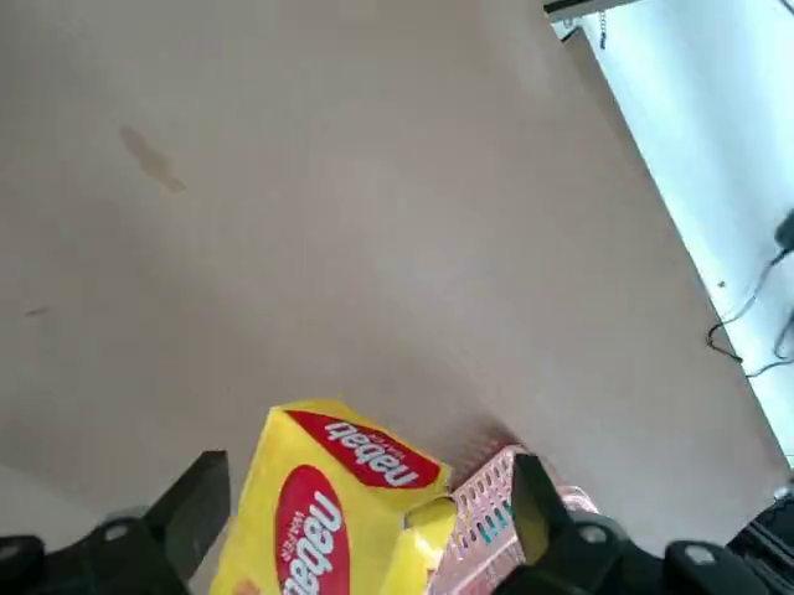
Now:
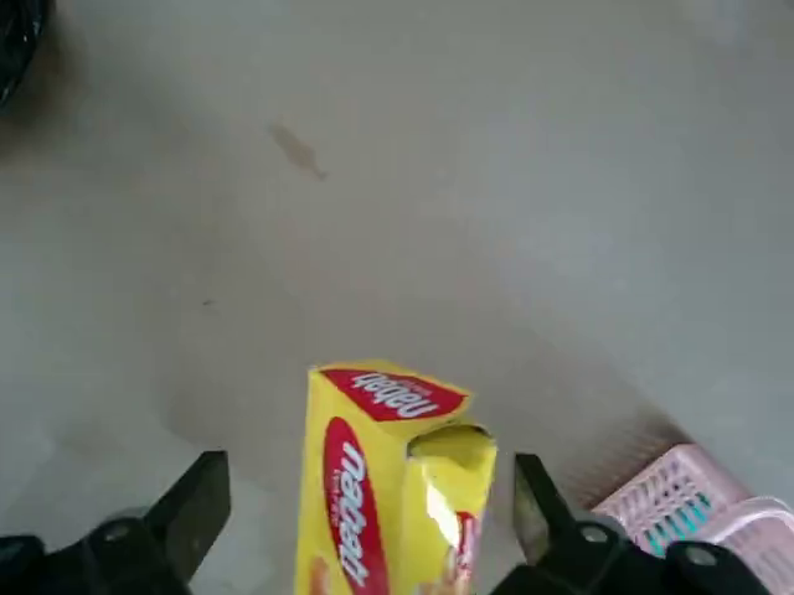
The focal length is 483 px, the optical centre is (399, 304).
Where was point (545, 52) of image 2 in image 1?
[397, 94]
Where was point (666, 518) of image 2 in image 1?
[495, 510]
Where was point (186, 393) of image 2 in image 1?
[7, 411]
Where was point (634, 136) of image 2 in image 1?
[472, 176]
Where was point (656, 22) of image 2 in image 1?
[490, 83]
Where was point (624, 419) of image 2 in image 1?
[463, 424]
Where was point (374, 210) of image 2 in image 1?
[231, 224]
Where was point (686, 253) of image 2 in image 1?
[514, 279]
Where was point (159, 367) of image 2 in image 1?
out of view
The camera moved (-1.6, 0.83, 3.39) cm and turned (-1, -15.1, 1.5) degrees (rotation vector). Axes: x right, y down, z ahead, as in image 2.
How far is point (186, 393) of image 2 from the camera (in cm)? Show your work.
Same point in image 1: (7, 411)
Lens distortion: small
With the camera's turn undone = (7, 411) rotated by (1, 15.1, -1.5) degrees = (187, 394)
Disparity in x = 187 - 186 = 1 px, too small to triangulate
Estimated depth ≈ 59.9 cm
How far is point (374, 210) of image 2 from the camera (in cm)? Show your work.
Same point in image 1: (231, 224)
Lens distortion: small
With the camera's turn undone = (231, 224) rotated by (1, 15.1, -1.5) degrees = (362, 222)
Disparity in x = 362 - 374 = -12 px
Pixels from centre = 362 - 399 = -37 px
Depth = (focal length * move right - pixels from centre * move ahead) / disparity = (483 * (-1.6) - (-37) * 3.39) / (-12) = (-772.8 - (-125.43)) / (-12) = -647.37 / (-12) = 53.9 cm
